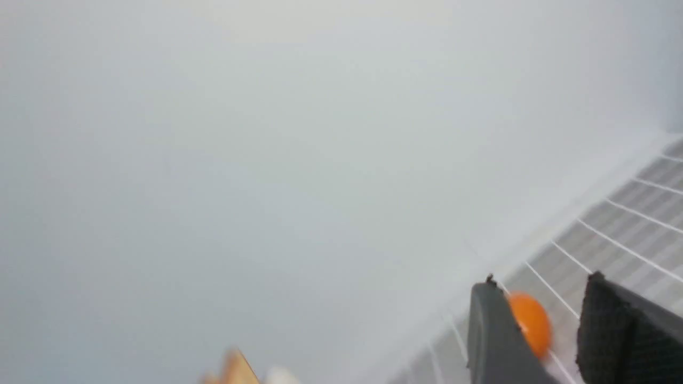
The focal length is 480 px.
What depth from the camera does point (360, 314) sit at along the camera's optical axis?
67.1 centimetres

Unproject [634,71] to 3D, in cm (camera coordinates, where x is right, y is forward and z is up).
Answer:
(38.3, 65.8, 17.5)

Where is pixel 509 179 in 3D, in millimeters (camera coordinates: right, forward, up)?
(216, 664, 29)

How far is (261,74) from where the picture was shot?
1.875 feet

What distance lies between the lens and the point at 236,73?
1.857ft

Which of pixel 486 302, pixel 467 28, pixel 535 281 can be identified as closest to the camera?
pixel 486 302

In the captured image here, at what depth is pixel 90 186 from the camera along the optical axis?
22.49 inches

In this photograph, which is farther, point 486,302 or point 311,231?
point 311,231

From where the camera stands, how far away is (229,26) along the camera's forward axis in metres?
0.551

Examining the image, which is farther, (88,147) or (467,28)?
(467,28)

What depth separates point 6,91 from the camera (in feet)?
1.736

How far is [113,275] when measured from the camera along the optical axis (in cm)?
60.1

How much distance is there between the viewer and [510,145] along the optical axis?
0.653 metres

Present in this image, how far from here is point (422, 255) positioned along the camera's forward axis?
2.191 feet

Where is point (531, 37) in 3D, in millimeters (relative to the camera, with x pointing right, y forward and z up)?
(229, 619, 208)

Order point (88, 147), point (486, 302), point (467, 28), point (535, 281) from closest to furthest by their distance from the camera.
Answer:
point (486, 302) → point (88, 147) → point (467, 28) → point (535, 281)

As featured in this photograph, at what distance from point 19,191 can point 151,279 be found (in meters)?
0.178

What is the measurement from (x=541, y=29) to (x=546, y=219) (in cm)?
25.7

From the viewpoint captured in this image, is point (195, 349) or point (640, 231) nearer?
point (640, 231)

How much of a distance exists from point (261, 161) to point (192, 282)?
17.9cm

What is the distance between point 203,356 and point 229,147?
28.1 centimetres

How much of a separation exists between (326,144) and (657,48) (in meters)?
0.467

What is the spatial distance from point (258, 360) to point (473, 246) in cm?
33.4
